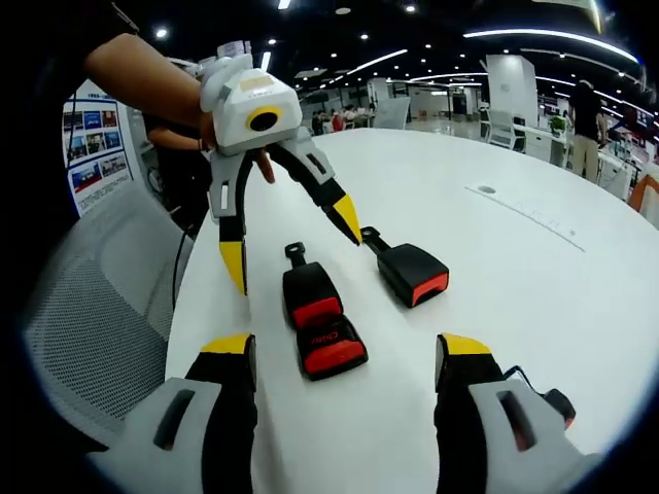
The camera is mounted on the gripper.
Prompt: How far from the camera would you say the spot at (x=339, y=304) is (inches)? Just the number.
Response: 7.5

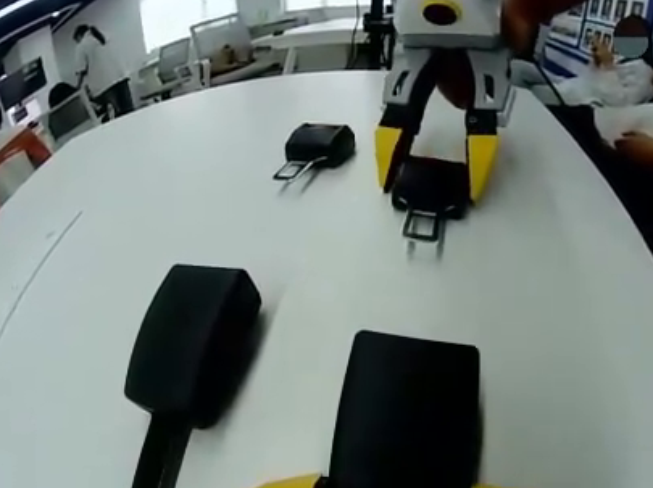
Prompt: How far from the camera would you say the spot at (x=110, y=361) is (inches)? Just the number.
Response: 6.6

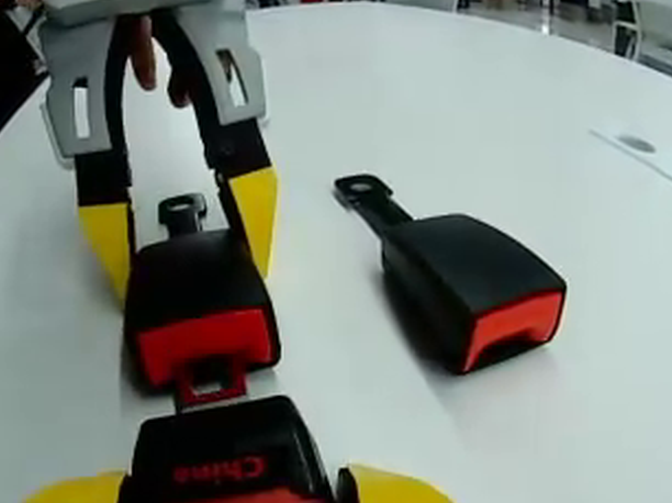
Prompt: How far from the camera would you say the spot at (x=25, y=36) is (inches)? Just the number.
Response: 34.3

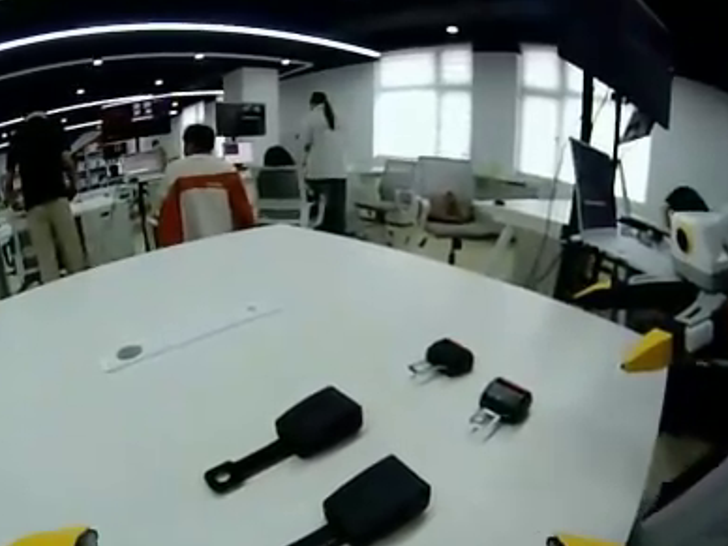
Prompt: How far from the camera would you say the spot at (x=92, y=119) is (inches)? Just the number.
Response: 202.7

